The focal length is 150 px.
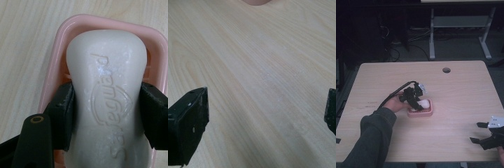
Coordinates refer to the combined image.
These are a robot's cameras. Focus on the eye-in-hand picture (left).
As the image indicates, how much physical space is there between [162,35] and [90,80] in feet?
0.231

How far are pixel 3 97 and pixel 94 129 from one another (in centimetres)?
10.5

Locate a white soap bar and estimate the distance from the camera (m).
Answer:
(106, 87), 0.072 m

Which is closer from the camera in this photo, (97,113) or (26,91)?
(97,113)

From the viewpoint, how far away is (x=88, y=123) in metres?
0.071

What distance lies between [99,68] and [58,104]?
0.084ft

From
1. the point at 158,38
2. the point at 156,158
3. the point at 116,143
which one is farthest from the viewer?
the point at 156,158

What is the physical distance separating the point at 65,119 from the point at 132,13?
0.406 feet

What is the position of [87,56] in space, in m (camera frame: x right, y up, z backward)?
(0.002, 0.014, -0.075)

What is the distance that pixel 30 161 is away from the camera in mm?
47

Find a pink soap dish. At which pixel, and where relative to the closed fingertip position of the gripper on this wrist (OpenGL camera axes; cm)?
(157,52), offset (3.8, 3.0, 0.4)

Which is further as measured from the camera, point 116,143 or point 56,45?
point 56,45

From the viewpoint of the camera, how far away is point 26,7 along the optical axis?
146 millimetres

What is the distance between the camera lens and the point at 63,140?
2.78 inches

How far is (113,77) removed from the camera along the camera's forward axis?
2.86 inches

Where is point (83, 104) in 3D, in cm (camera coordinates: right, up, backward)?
(0.0, -1.0, -7.4)

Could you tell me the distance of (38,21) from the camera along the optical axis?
0.144 meters

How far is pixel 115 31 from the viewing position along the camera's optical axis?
82 mm

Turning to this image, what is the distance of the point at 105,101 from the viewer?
0.071 metres
